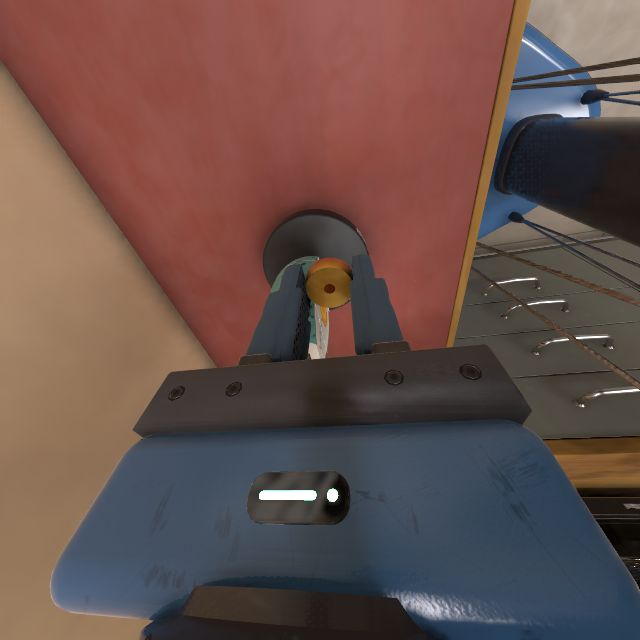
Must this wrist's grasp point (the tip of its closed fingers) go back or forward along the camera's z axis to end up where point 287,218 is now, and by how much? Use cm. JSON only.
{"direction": "forward", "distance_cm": 12.6}

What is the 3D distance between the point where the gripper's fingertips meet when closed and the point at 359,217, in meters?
0.17

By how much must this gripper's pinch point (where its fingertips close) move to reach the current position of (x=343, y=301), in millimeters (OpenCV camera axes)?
(8, 14, -2)

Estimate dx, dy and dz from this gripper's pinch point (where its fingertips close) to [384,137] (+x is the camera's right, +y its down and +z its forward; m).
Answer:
(0.057, -0.153, 0.085)

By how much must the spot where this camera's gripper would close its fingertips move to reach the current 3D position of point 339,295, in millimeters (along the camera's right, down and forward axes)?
(6, 10, -5)

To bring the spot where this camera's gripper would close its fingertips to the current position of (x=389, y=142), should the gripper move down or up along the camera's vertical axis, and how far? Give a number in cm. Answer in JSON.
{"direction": "up", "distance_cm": 15.0}

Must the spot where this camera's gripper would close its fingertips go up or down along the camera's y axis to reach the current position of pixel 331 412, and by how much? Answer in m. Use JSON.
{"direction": "down", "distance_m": 0.047}

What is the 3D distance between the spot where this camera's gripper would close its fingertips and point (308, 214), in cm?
14.7

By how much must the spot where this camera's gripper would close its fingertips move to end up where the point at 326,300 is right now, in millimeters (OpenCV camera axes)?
(-2, 13, -2)

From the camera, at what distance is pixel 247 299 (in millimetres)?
369

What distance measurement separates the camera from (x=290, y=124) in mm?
233

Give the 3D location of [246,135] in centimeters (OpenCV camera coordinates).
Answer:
(-7.3, -18.3, 24.0)

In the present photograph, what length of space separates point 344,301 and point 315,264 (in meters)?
0.03

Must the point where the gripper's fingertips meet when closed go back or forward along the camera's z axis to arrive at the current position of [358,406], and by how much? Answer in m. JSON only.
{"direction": "back", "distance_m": 0.095}

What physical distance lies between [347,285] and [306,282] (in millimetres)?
24

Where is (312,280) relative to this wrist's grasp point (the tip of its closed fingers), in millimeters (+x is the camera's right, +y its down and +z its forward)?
(-11, 2, -11)

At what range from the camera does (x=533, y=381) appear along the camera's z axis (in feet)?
1.82

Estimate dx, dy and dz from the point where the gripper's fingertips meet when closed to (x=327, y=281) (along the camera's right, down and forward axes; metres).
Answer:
(-0.002, 0.003, -0.011)

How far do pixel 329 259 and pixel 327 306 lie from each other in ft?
0.10

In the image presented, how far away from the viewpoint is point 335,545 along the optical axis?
0.04 metres
